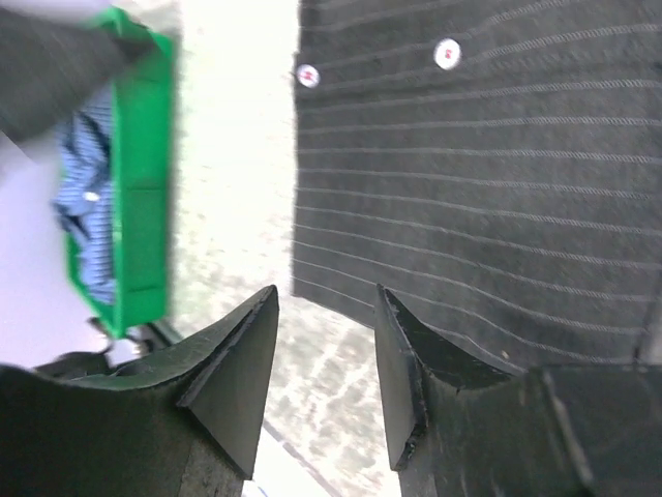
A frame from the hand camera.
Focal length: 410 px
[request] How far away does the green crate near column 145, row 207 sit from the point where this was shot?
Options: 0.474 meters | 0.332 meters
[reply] 0.474 meters
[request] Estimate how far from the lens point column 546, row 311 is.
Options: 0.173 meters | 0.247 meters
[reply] 0.173 meters
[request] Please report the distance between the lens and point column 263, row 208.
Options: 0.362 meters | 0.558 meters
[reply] 0.362 meters
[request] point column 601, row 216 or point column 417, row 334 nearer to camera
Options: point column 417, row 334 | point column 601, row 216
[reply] point column 417, row 334
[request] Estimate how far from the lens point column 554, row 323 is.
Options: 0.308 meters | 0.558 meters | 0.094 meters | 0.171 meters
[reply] 0.171 meters
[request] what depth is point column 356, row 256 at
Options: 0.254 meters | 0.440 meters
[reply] 0.254 meters
